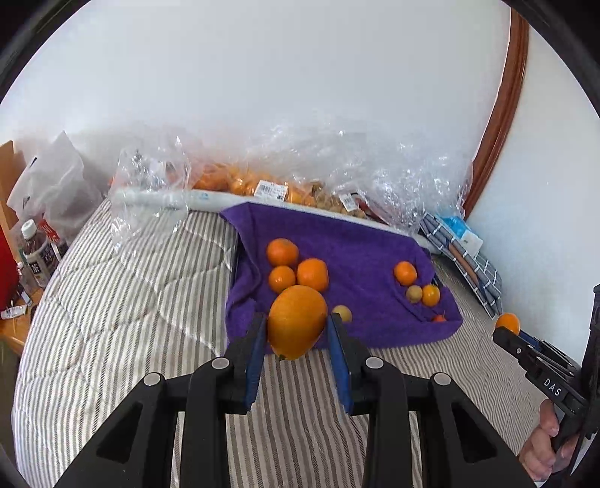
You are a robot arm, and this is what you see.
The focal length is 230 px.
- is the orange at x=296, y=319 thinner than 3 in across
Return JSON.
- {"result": true}
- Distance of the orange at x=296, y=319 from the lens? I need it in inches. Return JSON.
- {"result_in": 4.3}
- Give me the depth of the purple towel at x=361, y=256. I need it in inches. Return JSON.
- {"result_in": 14.3}
